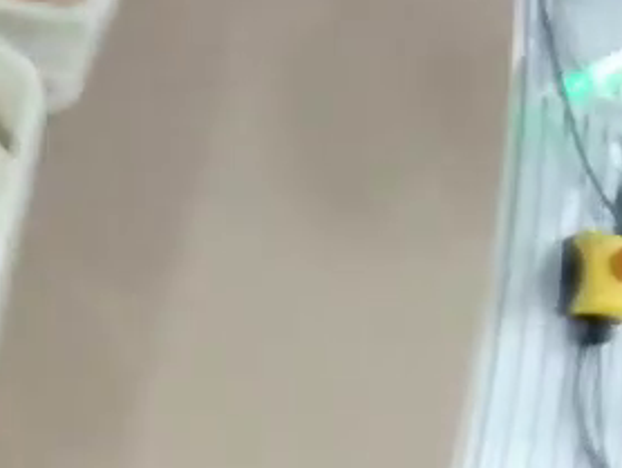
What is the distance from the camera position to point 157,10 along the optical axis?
1.696ft

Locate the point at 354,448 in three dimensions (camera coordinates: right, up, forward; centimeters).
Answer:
(2.9, -13.4, 49.8)

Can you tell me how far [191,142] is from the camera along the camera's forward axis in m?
0.502

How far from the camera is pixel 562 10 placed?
34.19 inches

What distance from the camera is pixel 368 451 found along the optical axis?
0.501 meters

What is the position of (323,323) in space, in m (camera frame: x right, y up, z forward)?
(0.008, -0.056, 0.509)

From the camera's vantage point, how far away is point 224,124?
0.515 meters

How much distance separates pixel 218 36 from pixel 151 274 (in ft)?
0.557

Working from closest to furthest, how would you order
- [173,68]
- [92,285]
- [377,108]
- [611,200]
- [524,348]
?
[92,285] < [173,68] < [377,108] < [524,348] < [611,200]

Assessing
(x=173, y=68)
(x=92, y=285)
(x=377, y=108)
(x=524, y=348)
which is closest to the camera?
(x=92, y=285)

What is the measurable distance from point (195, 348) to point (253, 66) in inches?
7.61

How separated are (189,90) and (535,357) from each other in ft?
1.421

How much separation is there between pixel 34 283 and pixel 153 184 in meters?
0.095

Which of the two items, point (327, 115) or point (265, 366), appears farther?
point (327, 115)

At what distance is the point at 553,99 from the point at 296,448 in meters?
0.529

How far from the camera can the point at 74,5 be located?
397 mm

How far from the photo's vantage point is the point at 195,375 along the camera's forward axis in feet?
1.528

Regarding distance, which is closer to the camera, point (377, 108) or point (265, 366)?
point (265, 366)

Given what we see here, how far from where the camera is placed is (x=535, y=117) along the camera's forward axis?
0.826m

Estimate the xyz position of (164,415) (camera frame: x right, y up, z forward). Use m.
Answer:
(-0.083, -0.104, 0.452)

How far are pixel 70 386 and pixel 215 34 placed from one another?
0.249 m

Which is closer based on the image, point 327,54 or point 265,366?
point 265,366

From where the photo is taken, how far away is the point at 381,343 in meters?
0.523
